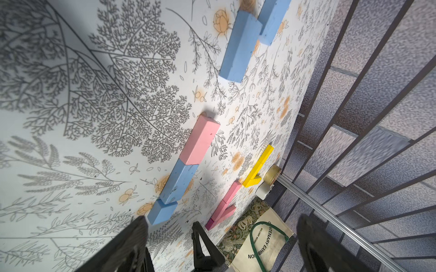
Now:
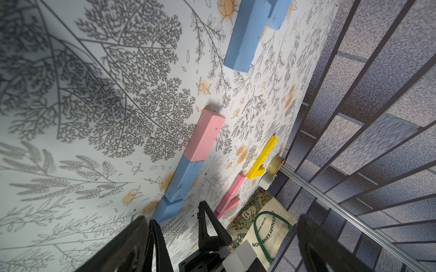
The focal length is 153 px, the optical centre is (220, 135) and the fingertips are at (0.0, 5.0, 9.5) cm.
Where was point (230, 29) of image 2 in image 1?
[225, 44]
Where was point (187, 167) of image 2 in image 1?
[182, 170]
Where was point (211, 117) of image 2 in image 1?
[206, 122]
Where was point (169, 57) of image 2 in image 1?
[168, 67]
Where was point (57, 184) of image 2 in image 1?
[59, 178]
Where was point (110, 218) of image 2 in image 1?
[106, 216]
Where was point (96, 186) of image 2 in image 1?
[94, 183]
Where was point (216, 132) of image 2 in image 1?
[211, 137]
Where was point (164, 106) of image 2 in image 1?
[162, 110]
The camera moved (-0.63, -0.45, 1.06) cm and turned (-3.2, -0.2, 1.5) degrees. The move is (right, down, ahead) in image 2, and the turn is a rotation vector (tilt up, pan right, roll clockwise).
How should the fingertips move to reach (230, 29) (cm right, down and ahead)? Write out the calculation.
Match in image 1: (225, 44)
Lens distortion: small
Corrected for the turn = (225, 44) rotated by (3.2, 0.2, -1.5) degrees = (223, 32)
Parallax in x = 223 - 230 = -7 px, too small to triangulate
Depth ≈ 14.4 cm
Right of the camera ≈ 1.0 cm
Down from the camera ≈ -9.3 cm
From the fingertips = (right, down, depth) - fingertips = (1.0, -9.3, 14.4) - (0.0, 5.0, 9.5) = (1.0, -14.3, 4.9) cm
Would the fingertips close on that exact spot? no
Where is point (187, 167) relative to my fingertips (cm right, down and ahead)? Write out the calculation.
Match in image 1: (182, 170)
Lens distortion: small
Corrected for the turn = (182, 170) rotated by (3.2, 0.2, -1.5) degrees = (184, 162)
Parallax in y = 162 - 167 = -5 px, too small to triangulate
Depth ≈ 18.2 cm
Right of the camera ≈ -3.9 cm
Down from the camera ≈ 3.6 cm
From the fingertips = (right, down, depth) - fingertips = (-3.9, 3.6, 18.2) - (0.0, 5.0, 9.5) = (-3.9, -1.4, 8.7) cm
Would the fingertips close on that exact spot? no
